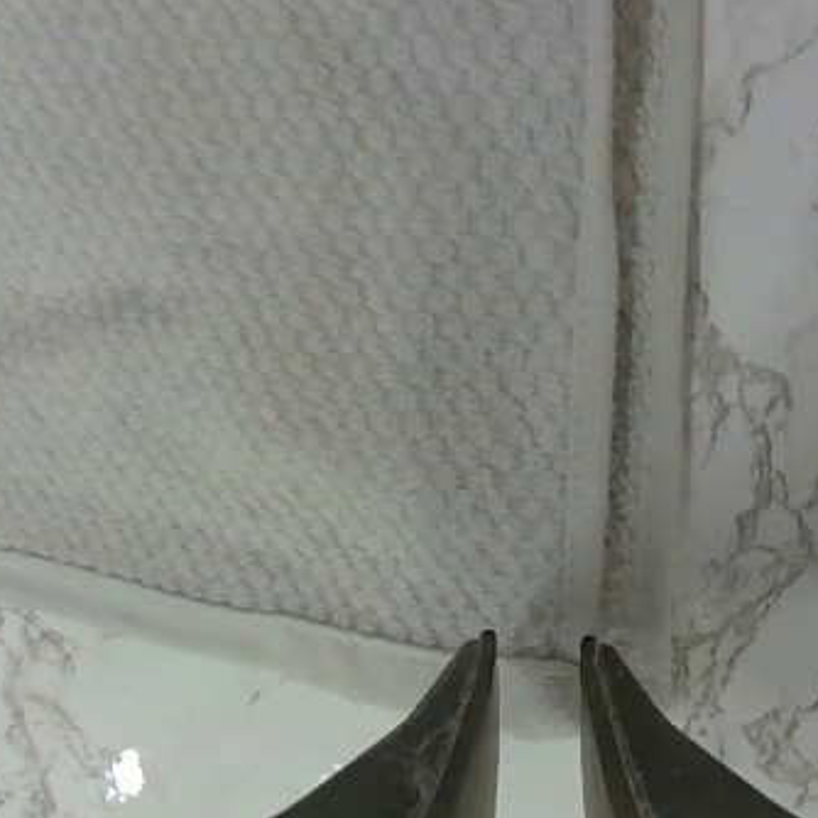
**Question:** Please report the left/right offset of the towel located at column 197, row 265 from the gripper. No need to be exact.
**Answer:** Maybe 6 centimetres left.

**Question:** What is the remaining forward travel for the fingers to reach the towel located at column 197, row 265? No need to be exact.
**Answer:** It's 6 centimetres.

